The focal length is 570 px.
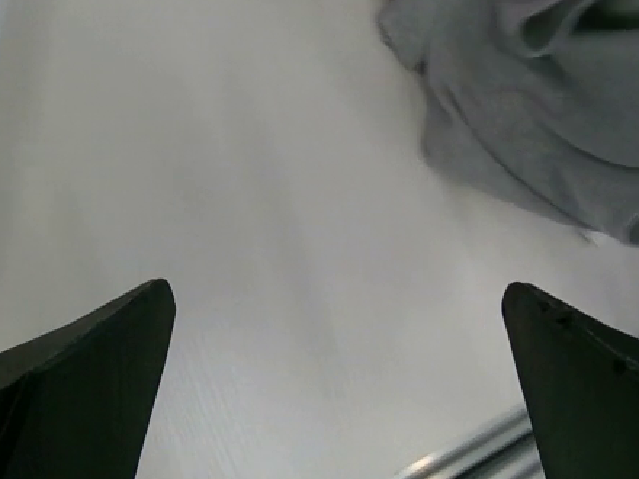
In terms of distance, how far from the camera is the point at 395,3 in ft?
1.644

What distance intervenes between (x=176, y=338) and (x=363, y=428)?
0.511 ft

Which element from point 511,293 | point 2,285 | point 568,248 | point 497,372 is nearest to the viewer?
point 511,293

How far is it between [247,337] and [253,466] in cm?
8.7

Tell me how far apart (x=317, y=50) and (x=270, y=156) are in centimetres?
11.6

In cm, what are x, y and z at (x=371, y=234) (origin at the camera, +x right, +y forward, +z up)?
(4.4, 47.3, 0.5)

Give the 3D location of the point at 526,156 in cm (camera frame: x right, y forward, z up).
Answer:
(18.5, 49.3, 7.5)

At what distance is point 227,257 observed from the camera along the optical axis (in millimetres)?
418

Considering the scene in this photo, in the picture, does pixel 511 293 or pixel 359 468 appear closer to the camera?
pixel 511 293

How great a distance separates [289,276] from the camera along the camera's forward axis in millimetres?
435

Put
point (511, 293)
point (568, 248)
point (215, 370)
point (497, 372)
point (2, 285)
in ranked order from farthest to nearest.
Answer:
point (568, 248) > point (497, 372) > point (215, 370) > point (2, 285) > point (511, 293)

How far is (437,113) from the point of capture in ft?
1.716

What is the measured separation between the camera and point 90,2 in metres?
0.422

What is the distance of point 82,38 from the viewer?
413 millimetres

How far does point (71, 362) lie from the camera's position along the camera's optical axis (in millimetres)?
96

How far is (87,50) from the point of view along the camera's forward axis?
41.3cm

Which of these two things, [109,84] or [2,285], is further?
[109,84]

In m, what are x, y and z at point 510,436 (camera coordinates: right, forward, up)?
(0.165, 0.485, -0.170)

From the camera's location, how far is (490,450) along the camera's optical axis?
1.550 feet

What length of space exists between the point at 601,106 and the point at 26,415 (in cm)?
44.4

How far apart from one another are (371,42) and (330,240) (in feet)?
0.659

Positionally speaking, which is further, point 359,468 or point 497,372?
point 497,372

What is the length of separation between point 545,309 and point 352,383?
1.091 ft
